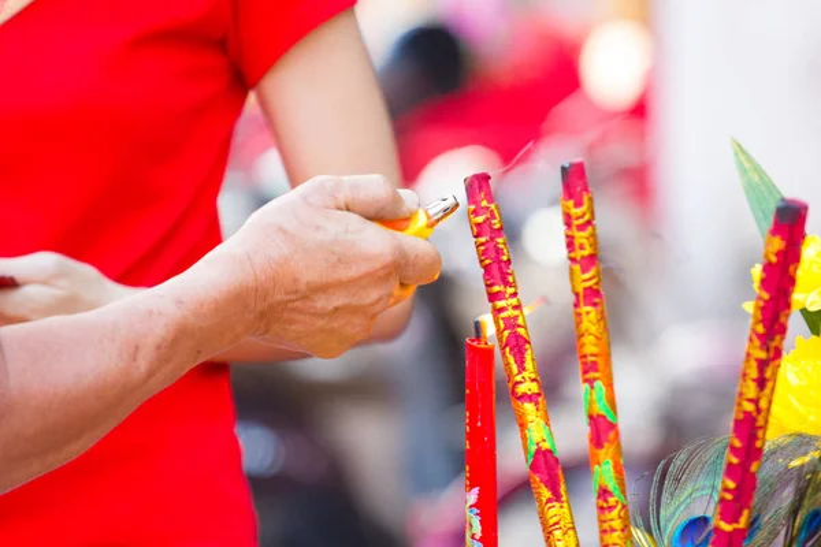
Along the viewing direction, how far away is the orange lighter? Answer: around 26.5 inches
